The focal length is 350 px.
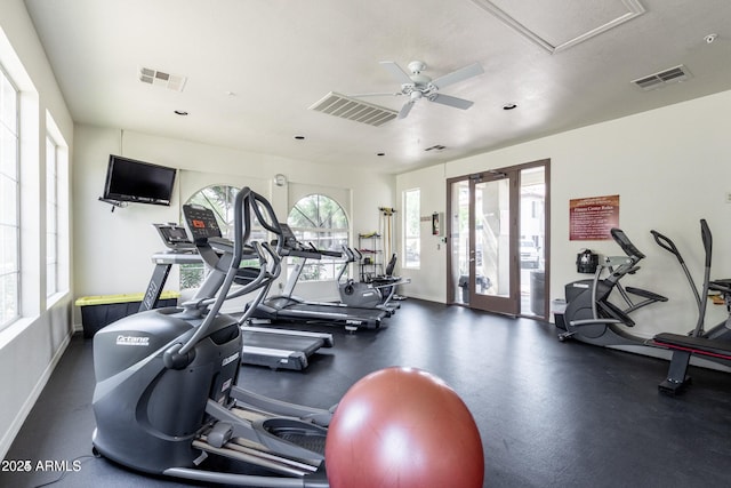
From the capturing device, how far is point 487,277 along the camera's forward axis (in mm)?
6711

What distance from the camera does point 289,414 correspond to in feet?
7.73

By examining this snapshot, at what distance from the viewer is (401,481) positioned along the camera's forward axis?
1170 mm

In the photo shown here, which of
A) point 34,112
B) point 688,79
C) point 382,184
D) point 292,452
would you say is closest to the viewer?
point 292,452

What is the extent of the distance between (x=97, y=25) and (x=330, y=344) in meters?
3.70

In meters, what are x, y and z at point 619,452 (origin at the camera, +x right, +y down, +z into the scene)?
(1.59, 1.30, 2.20)

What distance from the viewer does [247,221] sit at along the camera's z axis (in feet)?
6.27

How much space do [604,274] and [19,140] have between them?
6.74 meters

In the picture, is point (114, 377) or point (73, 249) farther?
point (73, 249)

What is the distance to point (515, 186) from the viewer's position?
616 centimetres

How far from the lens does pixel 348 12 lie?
2623 millimetres

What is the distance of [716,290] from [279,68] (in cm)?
502

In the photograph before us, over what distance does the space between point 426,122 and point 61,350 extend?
211 inches

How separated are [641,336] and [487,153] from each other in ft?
12.4

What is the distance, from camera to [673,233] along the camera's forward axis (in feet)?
14.3

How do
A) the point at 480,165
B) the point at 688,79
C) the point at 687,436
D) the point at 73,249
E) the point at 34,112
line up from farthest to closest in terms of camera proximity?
the point at 480,165 > the point at 73,249 > the point at 688,79 > the point at 34,112 > the point at 687,436

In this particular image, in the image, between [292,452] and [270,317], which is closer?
[292,452]

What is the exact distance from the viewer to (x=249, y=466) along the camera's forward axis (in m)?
2.01

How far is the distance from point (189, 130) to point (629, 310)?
6.54 metres

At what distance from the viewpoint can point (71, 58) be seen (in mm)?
3287

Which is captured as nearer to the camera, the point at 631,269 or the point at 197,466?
the point at 197,466

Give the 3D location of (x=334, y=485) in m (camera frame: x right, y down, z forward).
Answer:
(-0.12, 0.90, 1.31)

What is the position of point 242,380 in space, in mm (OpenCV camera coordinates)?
(-1165, 1290, 3342)
